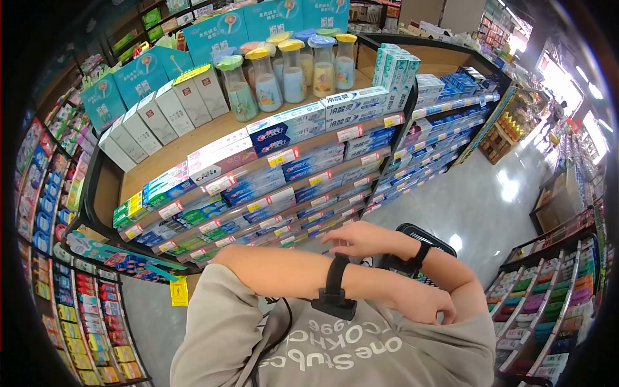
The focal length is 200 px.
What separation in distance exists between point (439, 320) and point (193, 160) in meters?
0.676

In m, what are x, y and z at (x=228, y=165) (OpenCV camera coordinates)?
(-0.249, -0.088, 0.512)

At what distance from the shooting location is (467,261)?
5.114ft

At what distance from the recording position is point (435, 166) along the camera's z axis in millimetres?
1513

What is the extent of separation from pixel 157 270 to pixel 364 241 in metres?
1.181

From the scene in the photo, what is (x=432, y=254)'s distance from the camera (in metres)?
0.350

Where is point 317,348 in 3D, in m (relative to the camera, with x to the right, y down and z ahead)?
(0.000, 0.221, 0.228)

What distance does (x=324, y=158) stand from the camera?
703 mm

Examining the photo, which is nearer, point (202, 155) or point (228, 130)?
point (202, 155)

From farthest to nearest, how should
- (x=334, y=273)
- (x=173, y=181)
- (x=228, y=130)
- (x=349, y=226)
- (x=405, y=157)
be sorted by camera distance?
1. (x=405, y=157)
2. (x=228, y=130)
3. (x=173, y=181)
4. (x=349, y=226)
5. (x=334, y=273)

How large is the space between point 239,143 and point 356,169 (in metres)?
0.548

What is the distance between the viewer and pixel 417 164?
1231 mm

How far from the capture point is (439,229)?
1664 millimetres

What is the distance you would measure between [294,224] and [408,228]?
71.6cm

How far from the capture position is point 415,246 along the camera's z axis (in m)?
0.367

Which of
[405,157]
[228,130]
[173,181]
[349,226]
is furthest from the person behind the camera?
[405,157]

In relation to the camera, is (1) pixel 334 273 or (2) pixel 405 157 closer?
(1) pixel 334 273

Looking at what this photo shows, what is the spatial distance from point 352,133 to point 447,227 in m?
1.685

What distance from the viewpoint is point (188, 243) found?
29.00 inches

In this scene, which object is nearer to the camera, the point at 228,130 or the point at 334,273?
the point at 334,273

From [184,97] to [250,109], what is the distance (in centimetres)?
24.4

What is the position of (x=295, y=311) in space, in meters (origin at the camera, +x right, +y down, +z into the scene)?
(-0.050, 0.264, 0.403)

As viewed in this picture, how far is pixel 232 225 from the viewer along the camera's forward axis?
31.79 inches
